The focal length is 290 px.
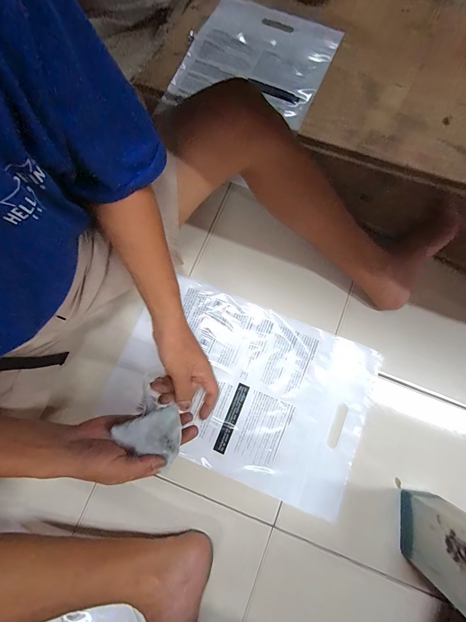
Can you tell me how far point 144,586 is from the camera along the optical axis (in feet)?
1.312

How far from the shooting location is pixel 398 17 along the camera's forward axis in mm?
636

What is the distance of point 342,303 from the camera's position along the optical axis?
0.564 meters

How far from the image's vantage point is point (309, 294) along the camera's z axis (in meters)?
0.586

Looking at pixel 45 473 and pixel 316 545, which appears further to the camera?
pixel 316 545

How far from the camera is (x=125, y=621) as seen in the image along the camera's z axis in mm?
460

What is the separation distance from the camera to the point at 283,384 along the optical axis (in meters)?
0.533

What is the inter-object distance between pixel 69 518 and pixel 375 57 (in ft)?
3.435

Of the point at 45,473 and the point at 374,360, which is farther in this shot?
the point at 374,360

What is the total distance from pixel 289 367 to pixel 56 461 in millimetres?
373

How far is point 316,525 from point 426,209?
0.619m

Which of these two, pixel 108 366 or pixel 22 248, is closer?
pixel 22 248

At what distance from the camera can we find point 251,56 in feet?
2.191

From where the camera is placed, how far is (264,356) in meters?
0.541

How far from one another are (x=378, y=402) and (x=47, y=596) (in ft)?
1.833

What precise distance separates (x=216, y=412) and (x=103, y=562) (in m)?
0.250

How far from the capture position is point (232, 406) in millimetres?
519

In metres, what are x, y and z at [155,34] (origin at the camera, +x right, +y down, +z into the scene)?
(-0.174, -0.621, 0.659)

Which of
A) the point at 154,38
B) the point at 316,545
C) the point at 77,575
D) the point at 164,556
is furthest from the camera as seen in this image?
the point at 154,38

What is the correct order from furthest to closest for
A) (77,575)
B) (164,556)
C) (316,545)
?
(316,545)
(164,556)
(77,575)

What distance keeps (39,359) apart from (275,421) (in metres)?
0.393

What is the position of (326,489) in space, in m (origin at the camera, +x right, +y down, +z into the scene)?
(0.156, 0.298, 0.490)

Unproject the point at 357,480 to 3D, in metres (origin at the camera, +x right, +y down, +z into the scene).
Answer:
(0.218, 0.298, 0.513)
